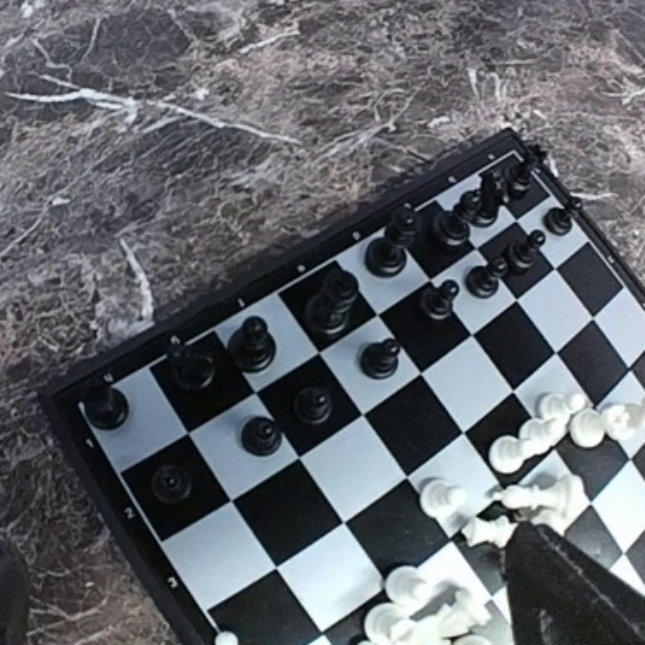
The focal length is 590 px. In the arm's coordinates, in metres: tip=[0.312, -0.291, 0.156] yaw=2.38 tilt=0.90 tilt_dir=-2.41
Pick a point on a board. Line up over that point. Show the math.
Board: at (278, 549)
Where the gripper would land: (235, 558)
Error right in the image ≈ 0.016 m
Error up in the image ≈ 0.003 m
Image right, in the arm's axes = (cos(yaw), sin(yaw)) = (cos(2.38), sin(2.38)) = (-0.724, 0.690)
Image up, in the arm's axes = (-sin(yaw), cos(yaw)) = (-0.690, -0.724)
Move = error right × image right + error up × image up = 0.016 × (-0.724, 0.690) + 0.003 × (-0.690, -0.724) = (-0.014, 0.009) m
Goal = tip + move = (0.312, -0.291) + (-0.014, 0.009) = (0.298, -0.282) m
Length of the move = √((-0.014)² + 0.009²) = 0.017 m
Lined up before the move (within 0.02 m)? 0.017 < 0.02, so yes
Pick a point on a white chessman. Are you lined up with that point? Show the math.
White chessman: at (482, 532)
Where the gripper would land: (235, 558)
Error right in the image ≈ 0.096 m
Error up in the image ≈ 0.004 m
Image right, in the arm's axes = (cos(yaw), sin(yaw)) = (cos(2.38), sin(2.38)) = (-0.724, 0.690)
Image up, in the arm's axes = (-sin(yaw), cos(yaw)) = (-0.690, -0.724)
Move = error right × image right + error up × image up = 0.096 × (-0.724, 0.690) + 0.004 × (-0.690, -0.724) = (-0.072, 0.063) m
Goal = tip + move = (0.312, -0.291) + (-0.072, 0.063) = (0.240, -0.228) m
Length of the move = √((-0.072)² + 0.063²) = 0.096 m
Lined up (within 0.02 m)? 0.096 ≥ 0.02, so no
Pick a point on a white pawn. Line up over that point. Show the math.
White pawn: at (438, 499)
Where the gripper would land: (235, 558)
Error right in the image ≈ 0.078 m
Error up in the image ≈ 0.019 m
Image right, in the arm's axes = (cos(yaw), sin(yaw)) = (cos(2.38), sin(2.38)) = (-0.724, 0.690)
Image up, in the arm's axes = (-sin(yaw), cos(yaw)) = (-0.690, -0.724)
Move = error right × image right + error up × image up = 0.078 × (-0.724, 0.690) + 0.019 × (-0.690, -0.724) = (-0.070, 0.040) m
Goal = tip + move = (0.312, -0.291) + (-0.070, 0.040) = (0.242, -0.251) m
Length of the move = √((-0.070)² + 0.040²) = 0.081 m
Lined up before the move (within 0.02 m)? 0.081 ≥ 0.02, so no
